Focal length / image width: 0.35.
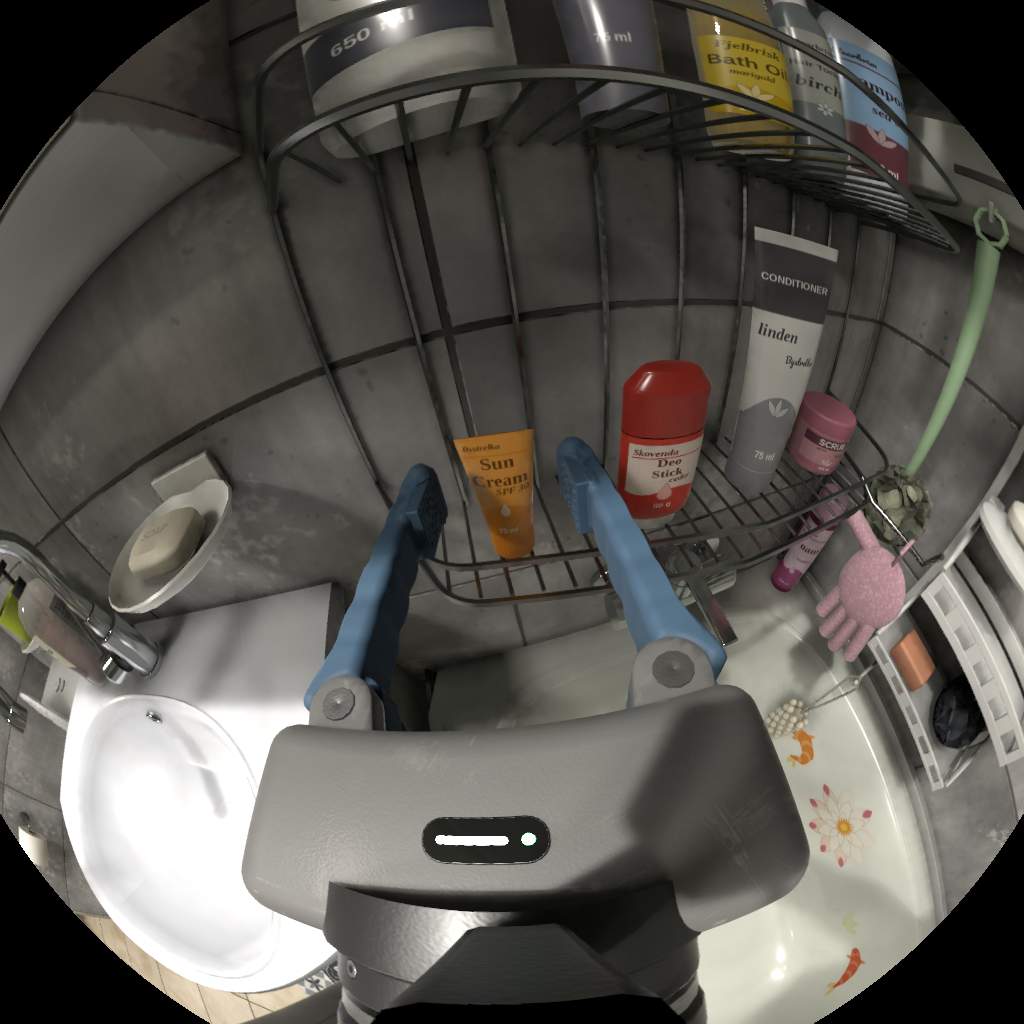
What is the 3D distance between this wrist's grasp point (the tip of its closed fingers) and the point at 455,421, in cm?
8.9

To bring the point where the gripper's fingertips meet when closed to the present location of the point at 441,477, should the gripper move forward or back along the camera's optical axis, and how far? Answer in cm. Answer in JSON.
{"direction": "forward", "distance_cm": 9.8}

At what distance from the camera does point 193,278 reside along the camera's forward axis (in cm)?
12.1

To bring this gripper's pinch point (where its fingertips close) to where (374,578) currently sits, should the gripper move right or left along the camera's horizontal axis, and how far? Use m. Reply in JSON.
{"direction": "left", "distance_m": 0.039}

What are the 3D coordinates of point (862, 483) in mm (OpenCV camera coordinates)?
(277, -23, 186)

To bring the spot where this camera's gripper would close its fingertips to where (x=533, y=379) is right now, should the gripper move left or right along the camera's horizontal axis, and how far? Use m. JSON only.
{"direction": "right", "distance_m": 0.021}

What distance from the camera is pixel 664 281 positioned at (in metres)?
0.195

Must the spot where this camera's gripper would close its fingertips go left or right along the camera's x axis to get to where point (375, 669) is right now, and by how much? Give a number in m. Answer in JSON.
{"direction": "left", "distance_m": 0.033}

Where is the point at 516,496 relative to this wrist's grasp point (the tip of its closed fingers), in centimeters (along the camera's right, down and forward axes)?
(0.9, 0.6, 3.2)

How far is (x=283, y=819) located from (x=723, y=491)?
444 mm

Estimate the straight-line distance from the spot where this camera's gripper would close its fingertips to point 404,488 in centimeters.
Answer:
4.7

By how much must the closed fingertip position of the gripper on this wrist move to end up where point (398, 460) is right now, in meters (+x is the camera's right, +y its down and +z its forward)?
(-0.078, -0.023, 0.078)

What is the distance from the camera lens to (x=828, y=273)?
127mm

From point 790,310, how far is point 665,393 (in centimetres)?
12.1

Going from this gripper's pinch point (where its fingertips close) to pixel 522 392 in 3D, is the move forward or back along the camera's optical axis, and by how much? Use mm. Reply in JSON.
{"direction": "forward", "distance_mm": 63}

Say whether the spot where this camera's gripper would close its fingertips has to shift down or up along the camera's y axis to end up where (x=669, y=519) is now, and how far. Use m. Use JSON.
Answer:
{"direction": "down", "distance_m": 0.021}

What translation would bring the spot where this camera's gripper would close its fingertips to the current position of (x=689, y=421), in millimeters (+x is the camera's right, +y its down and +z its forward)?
(105, -35, 2)

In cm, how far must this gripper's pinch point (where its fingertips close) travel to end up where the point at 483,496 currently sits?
3.6

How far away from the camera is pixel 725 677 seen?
547 mm

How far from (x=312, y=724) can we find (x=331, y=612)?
10.69 inches
